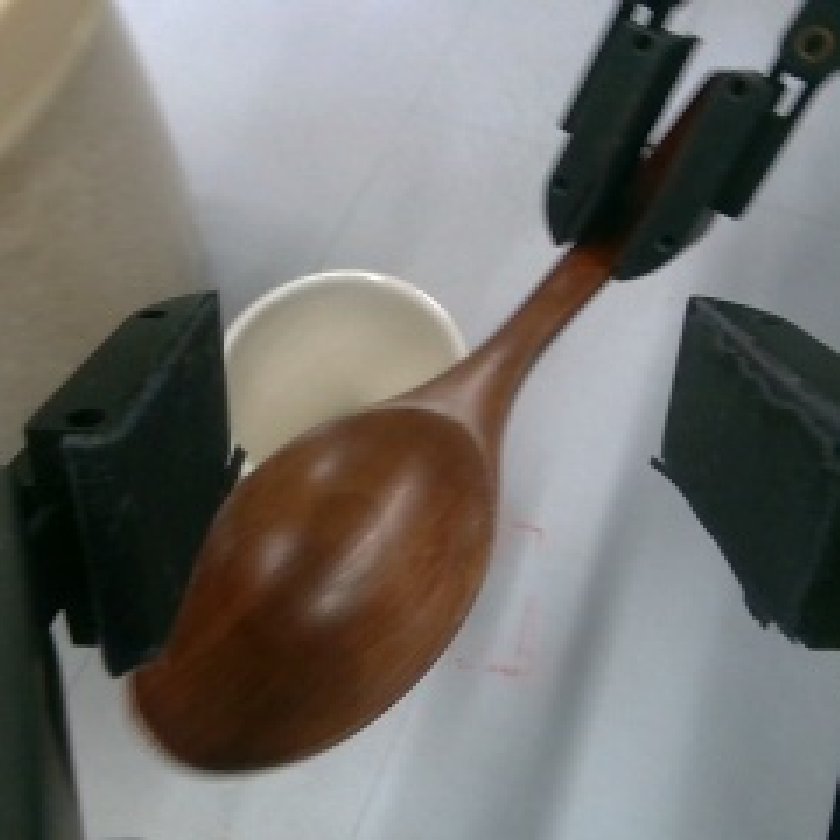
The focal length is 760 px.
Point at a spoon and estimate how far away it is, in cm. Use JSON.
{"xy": [341, 568], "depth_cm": 10.2}
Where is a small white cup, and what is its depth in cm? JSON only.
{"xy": [344, 337], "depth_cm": 20.9}
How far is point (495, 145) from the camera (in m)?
0.298
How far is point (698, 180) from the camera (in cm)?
13.8
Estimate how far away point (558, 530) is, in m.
0.229
